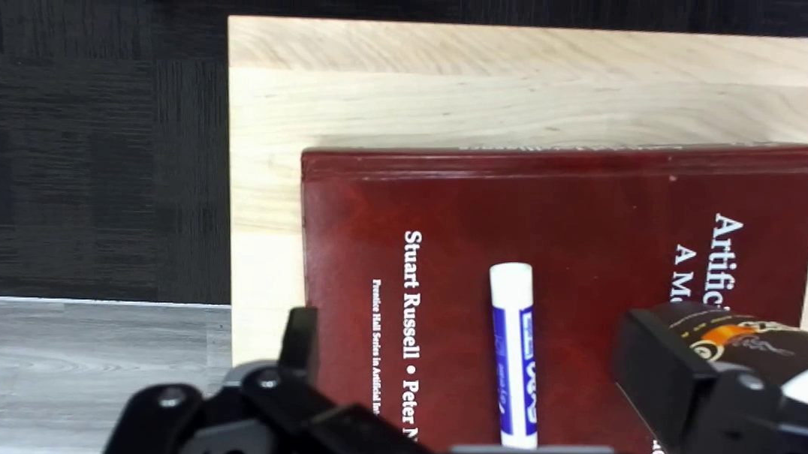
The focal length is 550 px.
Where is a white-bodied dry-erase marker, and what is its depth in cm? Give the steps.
Position in the image: (510, 275)
Endpoints: (496, 356), (534, 355)
Apparent size = √((534 − 496)² + (356 − 355)²) = 38 px
True size ≈ 1.7 cm
Depth = focal length × true size / apparent size = 550 × 1.7 / 38 = 24.6 cm
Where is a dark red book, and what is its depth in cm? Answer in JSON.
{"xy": [643, 226], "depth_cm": 25.9}
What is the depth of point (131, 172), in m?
1.162
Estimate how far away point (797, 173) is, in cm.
25.3
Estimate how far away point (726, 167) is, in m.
0.252
